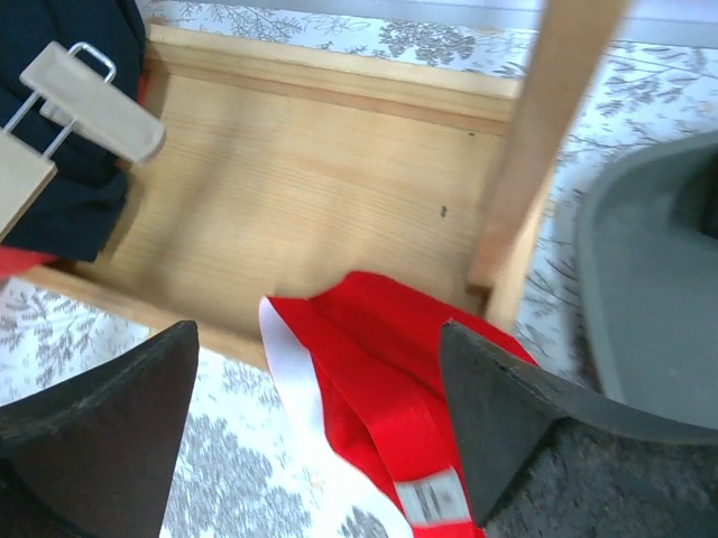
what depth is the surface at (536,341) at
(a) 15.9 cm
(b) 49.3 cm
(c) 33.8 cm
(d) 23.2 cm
c
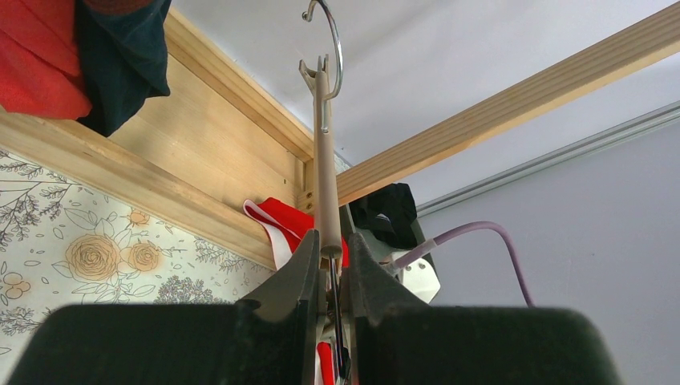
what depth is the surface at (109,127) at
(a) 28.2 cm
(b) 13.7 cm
a
